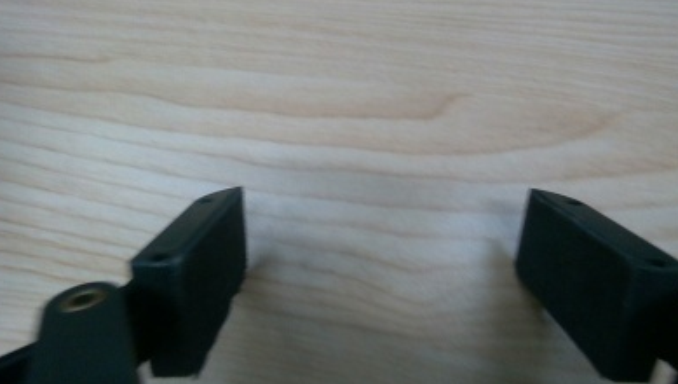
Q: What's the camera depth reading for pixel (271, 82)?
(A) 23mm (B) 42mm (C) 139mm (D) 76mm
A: C
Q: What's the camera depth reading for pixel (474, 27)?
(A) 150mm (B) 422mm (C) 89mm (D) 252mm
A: A
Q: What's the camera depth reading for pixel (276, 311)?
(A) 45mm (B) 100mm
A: B
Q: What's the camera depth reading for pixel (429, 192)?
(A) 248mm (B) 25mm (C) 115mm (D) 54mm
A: C
